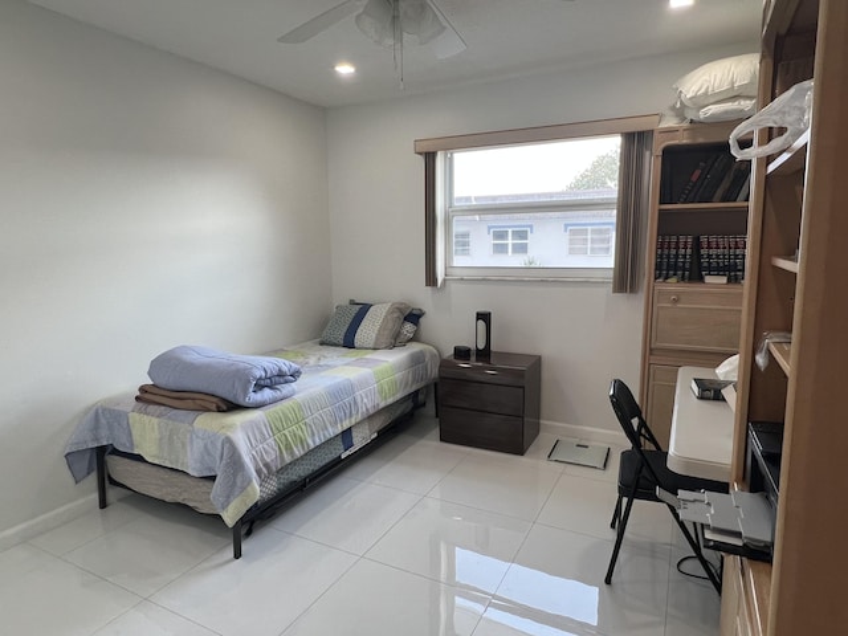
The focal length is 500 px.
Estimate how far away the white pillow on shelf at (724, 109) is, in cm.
254.1
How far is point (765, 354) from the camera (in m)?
1.203
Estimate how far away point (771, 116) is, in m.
0.993
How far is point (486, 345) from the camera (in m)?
3.568
